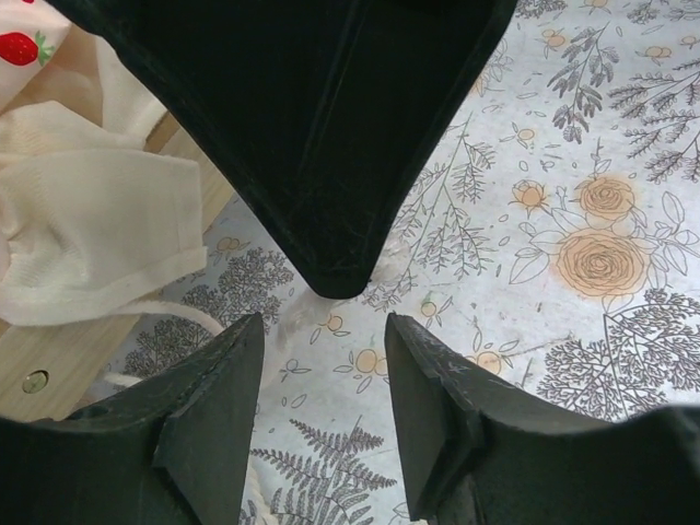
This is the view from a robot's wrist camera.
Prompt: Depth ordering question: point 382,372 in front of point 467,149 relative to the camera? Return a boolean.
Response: true

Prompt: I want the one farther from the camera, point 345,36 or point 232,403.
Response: point 232,403

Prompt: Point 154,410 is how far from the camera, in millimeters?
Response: ~71 mm

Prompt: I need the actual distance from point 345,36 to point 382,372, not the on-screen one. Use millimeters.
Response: ~189 mm

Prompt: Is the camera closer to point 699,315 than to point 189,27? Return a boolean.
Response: false

